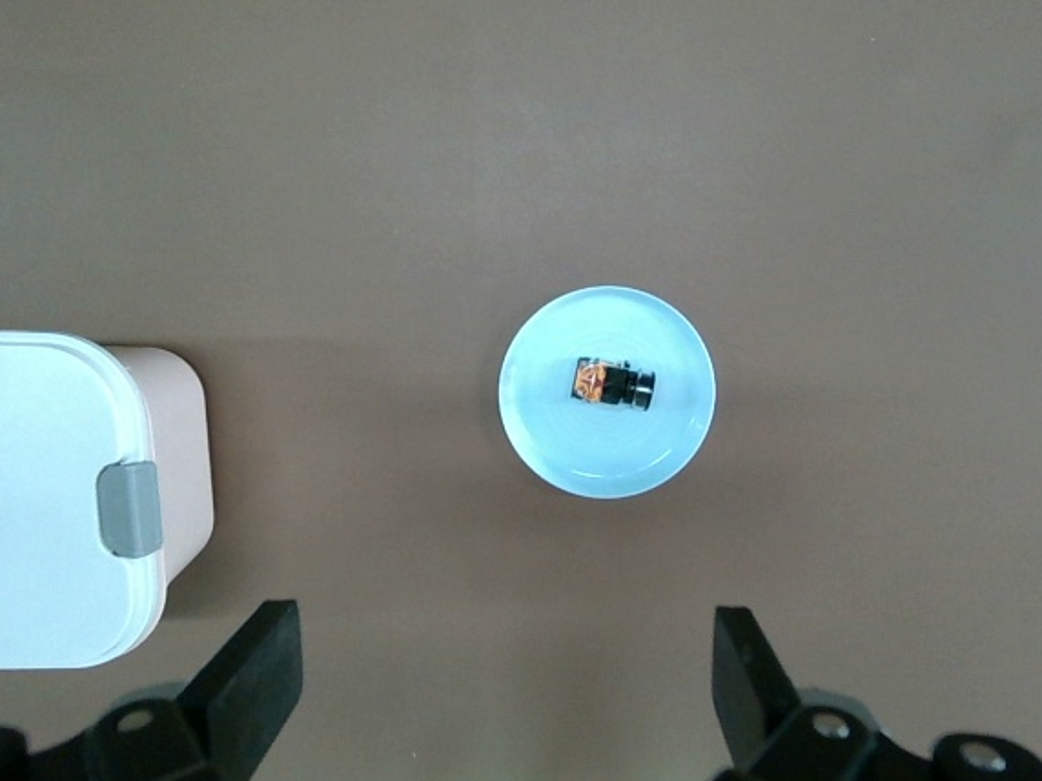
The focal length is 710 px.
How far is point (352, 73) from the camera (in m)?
0.58
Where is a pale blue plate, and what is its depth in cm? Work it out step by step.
Location: (598, 450)
Opposite edges: (500, 392), (715, 392)
Span in the image = 715 - 500 = 215 px
True span ≈ 18.4 cm
Depth = focal length × true span / span in the image = 710 × 18.4 / 215 = 60.8 cm
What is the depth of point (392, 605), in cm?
65.1
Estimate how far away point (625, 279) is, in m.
0.61
